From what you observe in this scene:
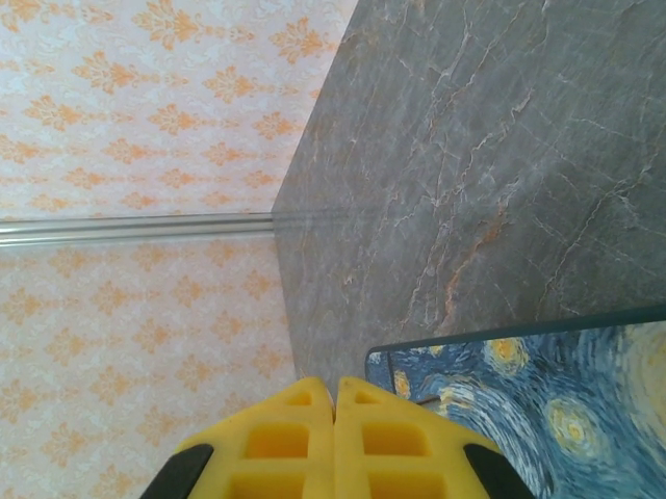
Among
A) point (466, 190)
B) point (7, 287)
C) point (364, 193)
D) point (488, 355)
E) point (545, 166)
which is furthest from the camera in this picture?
point (7, 287)

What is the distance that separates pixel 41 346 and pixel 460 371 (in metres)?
0.708

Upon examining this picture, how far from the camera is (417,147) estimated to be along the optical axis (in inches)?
11.29

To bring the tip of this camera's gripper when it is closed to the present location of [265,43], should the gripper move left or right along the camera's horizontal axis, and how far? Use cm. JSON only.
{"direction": "left", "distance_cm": 7.2}

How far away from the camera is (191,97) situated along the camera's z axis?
18.22 inches

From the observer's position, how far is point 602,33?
0.160 metres

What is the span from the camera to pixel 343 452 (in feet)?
0.203

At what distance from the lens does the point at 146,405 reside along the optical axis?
2.100 ft

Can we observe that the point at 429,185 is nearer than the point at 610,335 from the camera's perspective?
No

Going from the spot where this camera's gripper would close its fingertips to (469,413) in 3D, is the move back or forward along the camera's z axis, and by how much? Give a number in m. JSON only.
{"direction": "forward", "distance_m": 0.042}

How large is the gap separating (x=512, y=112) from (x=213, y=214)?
63.4 cm

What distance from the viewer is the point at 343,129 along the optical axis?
0.408m

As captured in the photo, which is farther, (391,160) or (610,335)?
(391,160)

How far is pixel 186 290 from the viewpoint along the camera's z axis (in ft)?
2.368

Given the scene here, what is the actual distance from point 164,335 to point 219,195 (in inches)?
9.97

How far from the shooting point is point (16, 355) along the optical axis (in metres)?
0.611

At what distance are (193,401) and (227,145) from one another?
416 millimetres

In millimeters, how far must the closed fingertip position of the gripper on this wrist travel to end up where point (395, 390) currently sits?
97

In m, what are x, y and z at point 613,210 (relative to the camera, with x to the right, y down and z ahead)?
(0.110, -0.014, 0.161)

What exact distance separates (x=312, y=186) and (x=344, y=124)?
4.92 inches

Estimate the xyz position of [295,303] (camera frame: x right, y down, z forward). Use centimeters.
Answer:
(-6.5, 8.8, 62.7)

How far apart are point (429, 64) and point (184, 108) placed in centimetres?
32.4

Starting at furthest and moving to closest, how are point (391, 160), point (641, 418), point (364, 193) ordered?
point (364, 193) → point (391, 160) → point (641, 418)

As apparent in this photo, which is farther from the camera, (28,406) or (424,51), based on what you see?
(28,406)

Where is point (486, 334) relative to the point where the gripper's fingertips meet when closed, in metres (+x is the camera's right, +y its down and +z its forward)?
(0.046, -0.008, 0.033)

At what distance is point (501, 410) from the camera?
4.76 inches

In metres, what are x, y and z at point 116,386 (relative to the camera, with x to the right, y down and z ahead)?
(-0.349, 0.221, 0.637)
